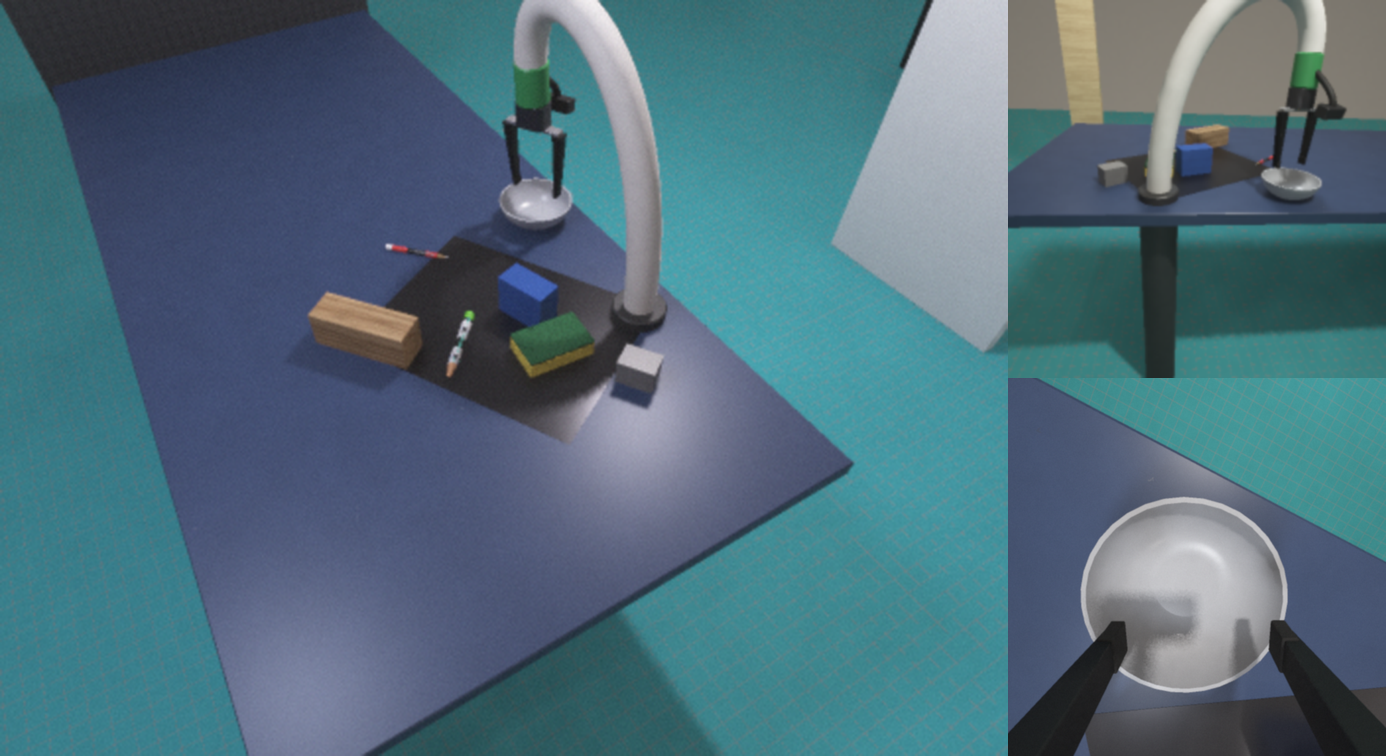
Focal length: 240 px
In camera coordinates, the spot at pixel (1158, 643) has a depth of 19.3 cm.
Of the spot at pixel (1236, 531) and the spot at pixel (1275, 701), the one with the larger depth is the spot at pixel (1275, 701).
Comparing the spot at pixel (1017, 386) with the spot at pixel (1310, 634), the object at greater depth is the spot at pixel (1310, 634).
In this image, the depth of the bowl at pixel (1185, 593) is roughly 19.6 cm.
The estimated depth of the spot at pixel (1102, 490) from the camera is 18.0 cm.
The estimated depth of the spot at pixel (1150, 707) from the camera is 22.4 cm.
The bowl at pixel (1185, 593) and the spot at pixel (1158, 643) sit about 4.6 cm from each other.
